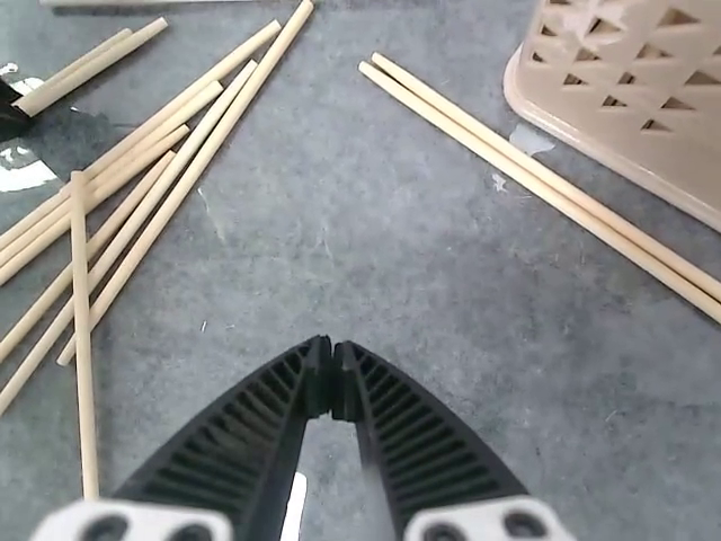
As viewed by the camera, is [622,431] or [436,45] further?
[436,45]

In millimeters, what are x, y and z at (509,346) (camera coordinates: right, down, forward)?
(61, 32, 202)

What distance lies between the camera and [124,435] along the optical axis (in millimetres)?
218

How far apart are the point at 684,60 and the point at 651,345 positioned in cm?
10.5

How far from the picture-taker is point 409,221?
0.707 feet

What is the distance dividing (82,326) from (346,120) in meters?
0.147

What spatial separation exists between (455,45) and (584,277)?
0.372ft

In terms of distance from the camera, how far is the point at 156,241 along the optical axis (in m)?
0.230

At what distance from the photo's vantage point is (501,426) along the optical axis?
0.648 feet

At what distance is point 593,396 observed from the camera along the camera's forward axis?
0.195 m

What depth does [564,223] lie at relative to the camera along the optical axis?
20.6 cm

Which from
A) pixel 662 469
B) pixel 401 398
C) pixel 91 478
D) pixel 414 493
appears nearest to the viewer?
pixel 414 493

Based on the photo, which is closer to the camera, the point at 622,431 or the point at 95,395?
the point at 622,431

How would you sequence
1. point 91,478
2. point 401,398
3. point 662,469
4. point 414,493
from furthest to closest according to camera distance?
point 91,478, point 662,469, point 401,398, point 414,493

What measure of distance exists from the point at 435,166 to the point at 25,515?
232 mm

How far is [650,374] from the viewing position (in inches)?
7.60

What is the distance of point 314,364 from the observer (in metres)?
0.117

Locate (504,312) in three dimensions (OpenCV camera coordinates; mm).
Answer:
(59, 19, 204)

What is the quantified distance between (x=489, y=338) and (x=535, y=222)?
5.1 centimetres

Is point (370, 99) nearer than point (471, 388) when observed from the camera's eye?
No

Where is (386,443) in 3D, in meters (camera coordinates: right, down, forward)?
(0.006, 0.033, 0.094)

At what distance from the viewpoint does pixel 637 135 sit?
18.3cm

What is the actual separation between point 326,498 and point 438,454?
129 millimetres
